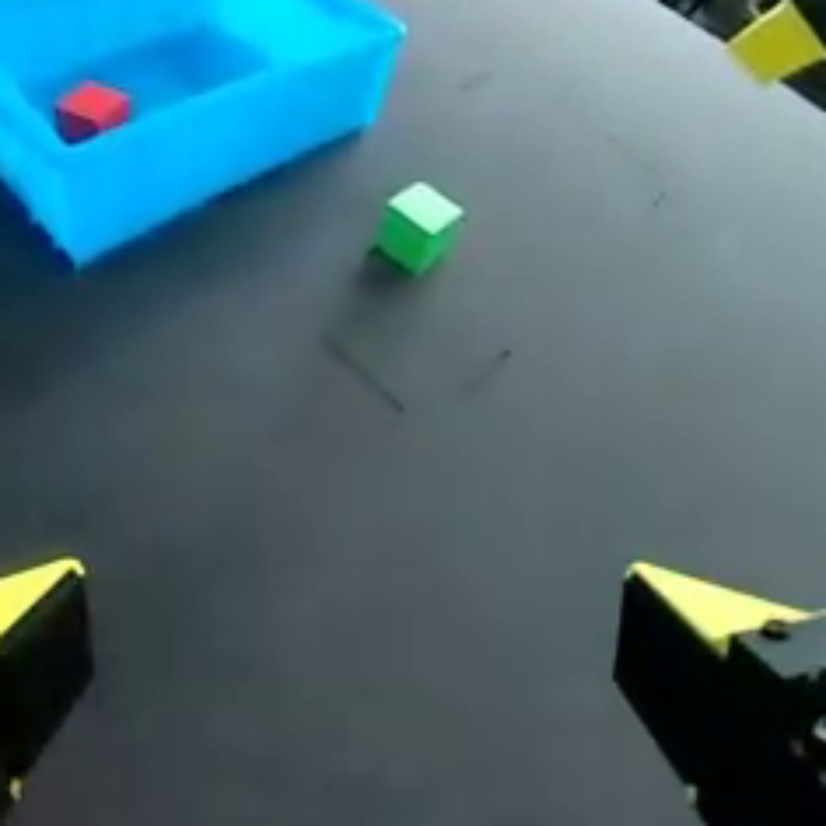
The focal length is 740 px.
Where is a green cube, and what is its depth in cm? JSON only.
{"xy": [425, 218], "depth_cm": 36.1}
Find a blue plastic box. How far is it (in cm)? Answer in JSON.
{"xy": [183, 19], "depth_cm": 47.6}
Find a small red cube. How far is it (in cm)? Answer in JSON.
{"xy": [89, 106], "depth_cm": 36.1}
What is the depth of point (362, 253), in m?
0.375
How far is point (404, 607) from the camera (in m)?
0.255
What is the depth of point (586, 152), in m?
0.493
